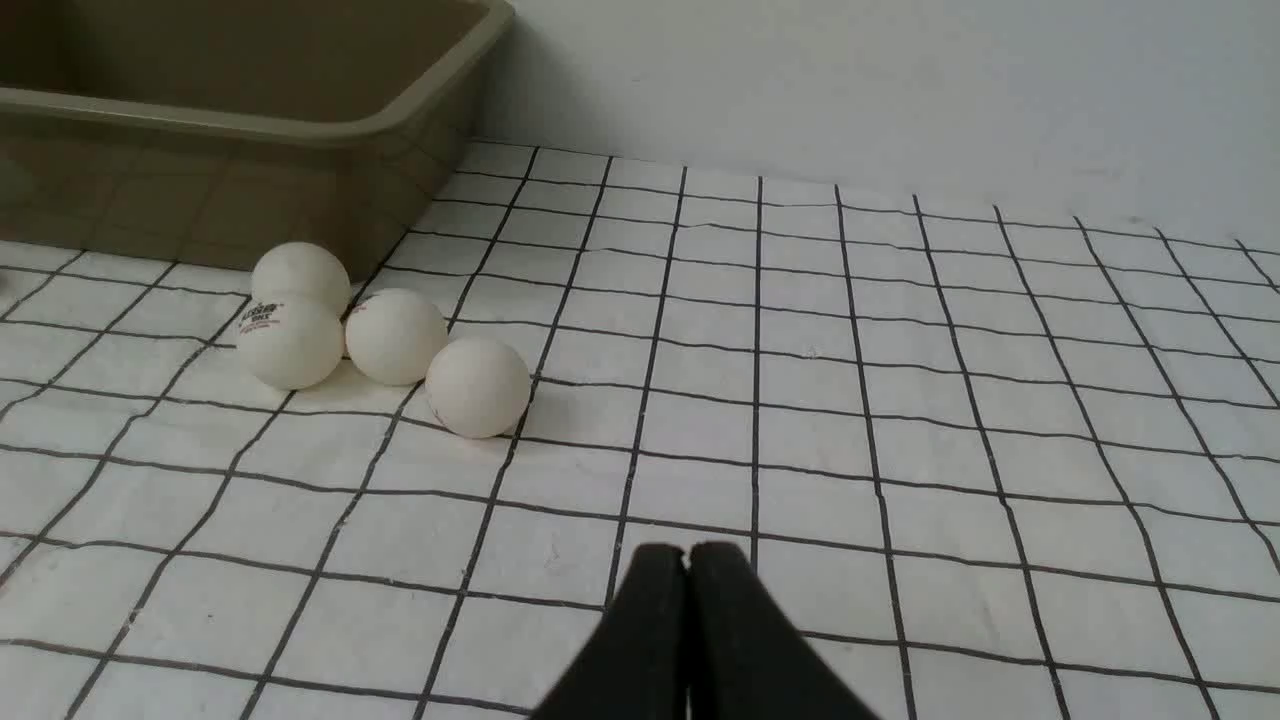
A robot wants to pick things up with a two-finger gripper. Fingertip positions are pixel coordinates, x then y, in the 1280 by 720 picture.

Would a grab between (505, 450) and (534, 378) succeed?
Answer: Yes

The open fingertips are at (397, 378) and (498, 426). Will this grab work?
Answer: No

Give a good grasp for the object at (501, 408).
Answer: [[392, 405], [561, 416]]

